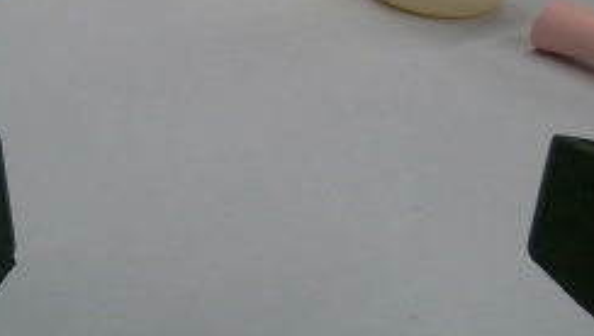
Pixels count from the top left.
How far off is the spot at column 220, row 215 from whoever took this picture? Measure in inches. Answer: 7.8 inches
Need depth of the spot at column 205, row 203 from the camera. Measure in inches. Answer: 8.0 inches
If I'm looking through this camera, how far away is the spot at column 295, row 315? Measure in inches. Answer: 6.6 inches
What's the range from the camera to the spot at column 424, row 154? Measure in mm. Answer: 248 millimetres
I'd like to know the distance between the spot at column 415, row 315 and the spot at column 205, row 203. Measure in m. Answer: 0.083 metres
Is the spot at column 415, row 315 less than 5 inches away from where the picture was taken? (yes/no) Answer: no
